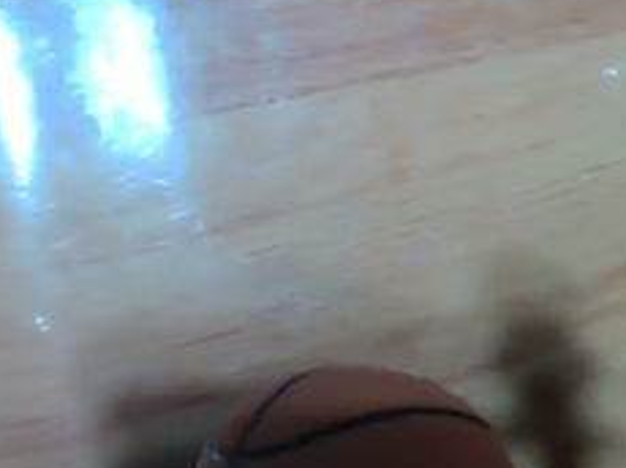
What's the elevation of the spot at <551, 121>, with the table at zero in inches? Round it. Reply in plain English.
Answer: Its height is 0 in.
